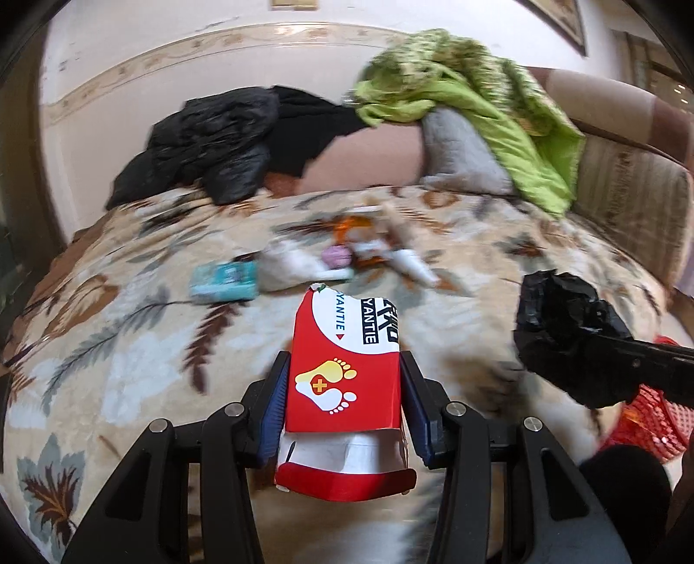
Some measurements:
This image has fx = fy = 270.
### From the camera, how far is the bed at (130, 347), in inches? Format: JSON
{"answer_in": 7.7}

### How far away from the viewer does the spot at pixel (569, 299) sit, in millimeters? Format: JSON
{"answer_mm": 118}

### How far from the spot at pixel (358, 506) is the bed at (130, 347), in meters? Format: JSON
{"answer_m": 0.243}

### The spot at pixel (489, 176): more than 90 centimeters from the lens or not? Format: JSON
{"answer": false}

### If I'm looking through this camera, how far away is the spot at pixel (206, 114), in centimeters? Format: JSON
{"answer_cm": 49.5}

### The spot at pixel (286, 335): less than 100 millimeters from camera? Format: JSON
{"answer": false}

